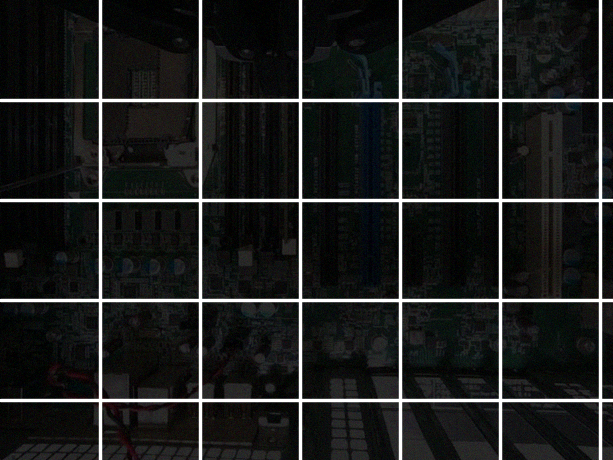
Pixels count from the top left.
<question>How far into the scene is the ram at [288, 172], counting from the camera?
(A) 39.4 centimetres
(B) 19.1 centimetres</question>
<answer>B</answer>
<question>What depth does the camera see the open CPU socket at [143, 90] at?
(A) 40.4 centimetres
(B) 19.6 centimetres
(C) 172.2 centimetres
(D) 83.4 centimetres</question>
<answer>B</answer>
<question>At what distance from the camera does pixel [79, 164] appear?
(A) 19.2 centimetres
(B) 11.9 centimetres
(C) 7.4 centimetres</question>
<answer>A</answer>
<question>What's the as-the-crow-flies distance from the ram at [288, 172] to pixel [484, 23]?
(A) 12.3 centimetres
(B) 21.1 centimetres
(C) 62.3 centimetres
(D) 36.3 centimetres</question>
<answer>A</answer>
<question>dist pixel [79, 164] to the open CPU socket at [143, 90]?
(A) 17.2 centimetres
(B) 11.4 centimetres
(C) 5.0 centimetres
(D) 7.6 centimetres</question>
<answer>C</answer>
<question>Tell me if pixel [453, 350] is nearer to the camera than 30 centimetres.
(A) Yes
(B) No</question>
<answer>A</answer>
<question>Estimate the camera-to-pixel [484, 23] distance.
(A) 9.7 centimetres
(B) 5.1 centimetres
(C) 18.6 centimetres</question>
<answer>C</answer>
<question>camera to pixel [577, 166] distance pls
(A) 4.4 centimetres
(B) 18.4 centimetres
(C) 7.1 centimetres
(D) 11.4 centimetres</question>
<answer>B</answer>
